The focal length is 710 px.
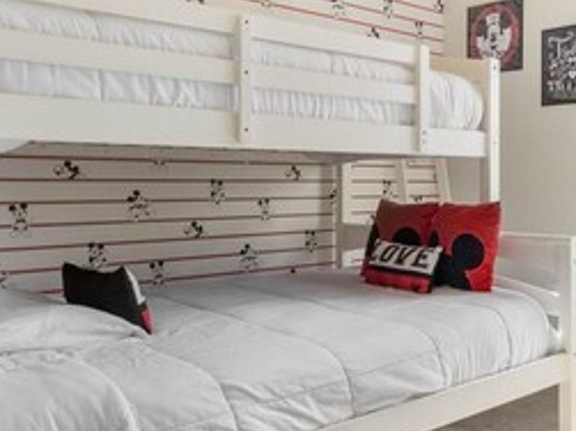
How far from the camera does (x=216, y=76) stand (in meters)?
2.00

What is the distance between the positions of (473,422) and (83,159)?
184 centimetres

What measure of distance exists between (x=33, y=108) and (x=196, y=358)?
0.68 metres

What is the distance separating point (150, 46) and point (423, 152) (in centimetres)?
99

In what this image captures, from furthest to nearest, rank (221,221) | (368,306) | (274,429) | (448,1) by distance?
(448,1) > (221,221) > (368,306) > (274,429)

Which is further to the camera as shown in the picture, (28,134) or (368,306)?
(368,306)

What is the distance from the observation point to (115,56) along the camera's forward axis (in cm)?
187

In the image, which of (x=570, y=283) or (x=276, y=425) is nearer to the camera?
(x=276, y=425)

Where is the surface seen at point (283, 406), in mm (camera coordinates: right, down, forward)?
(1, 447, 1719)

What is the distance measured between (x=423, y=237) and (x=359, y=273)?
1.52 feet

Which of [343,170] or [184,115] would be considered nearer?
[184,115]

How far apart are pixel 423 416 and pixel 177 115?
106cm

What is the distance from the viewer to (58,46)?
1.80 metres

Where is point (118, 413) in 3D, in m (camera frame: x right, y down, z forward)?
(-0.31, 0.39, 1.51)

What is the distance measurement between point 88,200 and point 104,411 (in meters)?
1.56

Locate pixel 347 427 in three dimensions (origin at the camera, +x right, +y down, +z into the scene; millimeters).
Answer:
(161, 539, 1835)

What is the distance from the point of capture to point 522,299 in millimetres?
2428

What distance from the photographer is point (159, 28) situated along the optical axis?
1943mm

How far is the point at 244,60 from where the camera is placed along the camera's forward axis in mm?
2015

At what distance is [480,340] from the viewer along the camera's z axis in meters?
2.16

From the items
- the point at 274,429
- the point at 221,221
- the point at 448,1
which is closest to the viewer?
the point at 274,429

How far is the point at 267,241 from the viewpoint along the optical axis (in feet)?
11.3

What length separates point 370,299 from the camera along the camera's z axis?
2.45 metres
